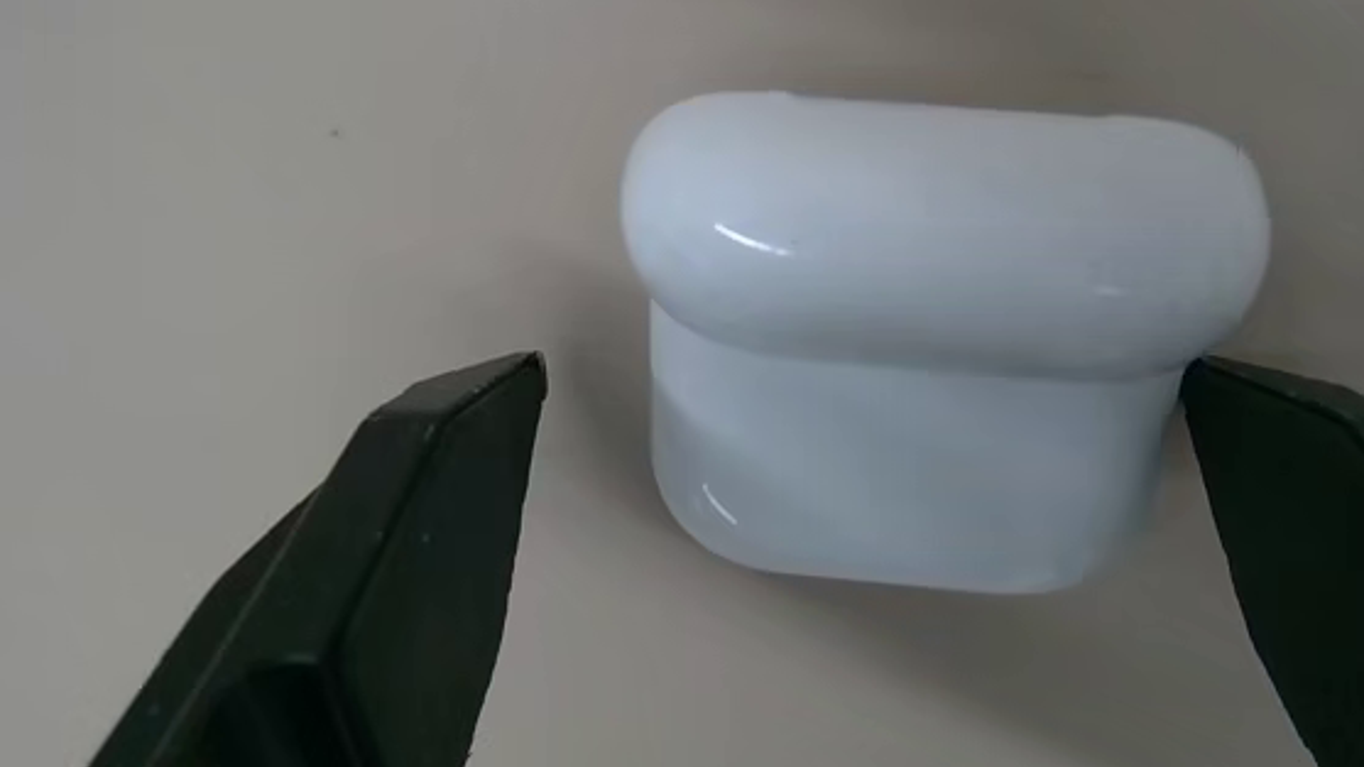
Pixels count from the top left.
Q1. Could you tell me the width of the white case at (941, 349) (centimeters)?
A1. Around 4.7 centimeters across.

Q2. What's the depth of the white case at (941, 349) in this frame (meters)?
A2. 0.080 meters.

